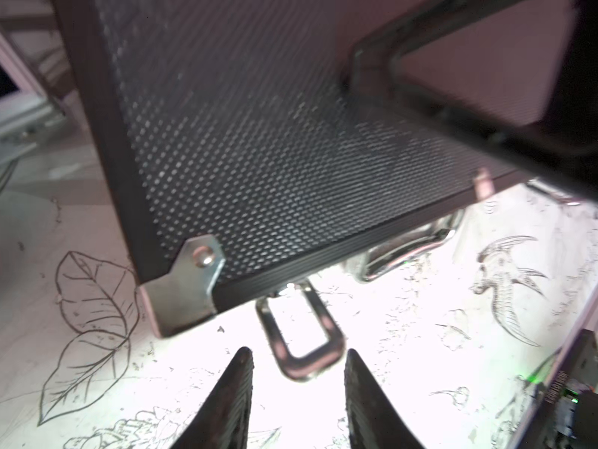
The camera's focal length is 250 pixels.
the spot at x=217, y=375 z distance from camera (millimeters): 133
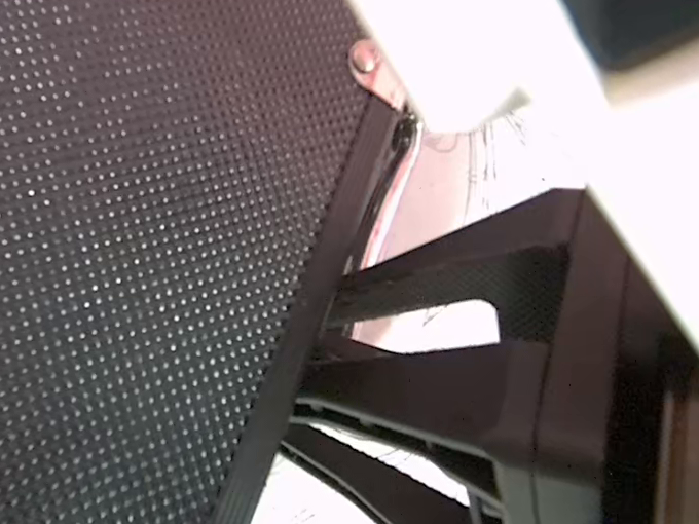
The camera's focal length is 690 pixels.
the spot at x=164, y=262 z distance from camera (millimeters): 134
